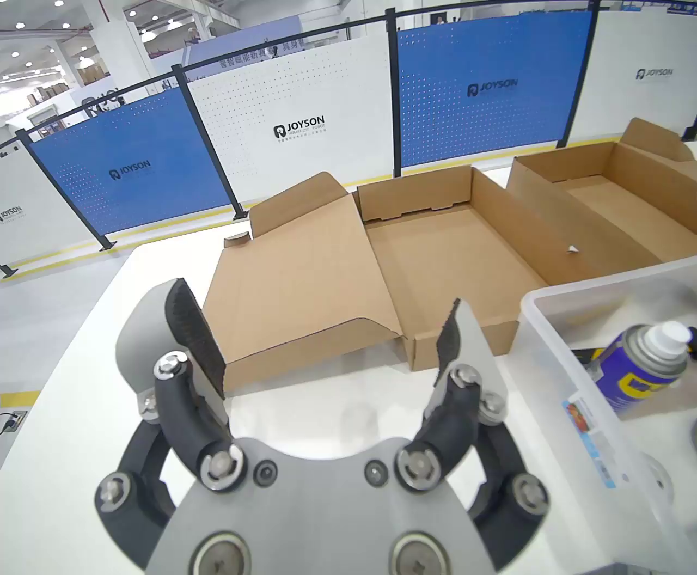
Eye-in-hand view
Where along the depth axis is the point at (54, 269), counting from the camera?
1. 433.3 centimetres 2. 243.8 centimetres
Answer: 2. 243.8 centimetres
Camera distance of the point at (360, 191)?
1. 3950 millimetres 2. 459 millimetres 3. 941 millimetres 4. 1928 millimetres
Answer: 2. 459 millimetres
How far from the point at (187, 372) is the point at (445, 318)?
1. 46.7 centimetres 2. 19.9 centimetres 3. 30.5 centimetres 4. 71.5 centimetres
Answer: 3. 30.5 centimetres
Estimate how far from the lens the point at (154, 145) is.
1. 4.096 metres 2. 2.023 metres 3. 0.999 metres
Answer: 2. 2.023 metres
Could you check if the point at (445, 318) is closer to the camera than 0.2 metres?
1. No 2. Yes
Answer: 1. No
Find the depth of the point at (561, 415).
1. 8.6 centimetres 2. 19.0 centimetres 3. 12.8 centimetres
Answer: 2. 19.0 centimetres
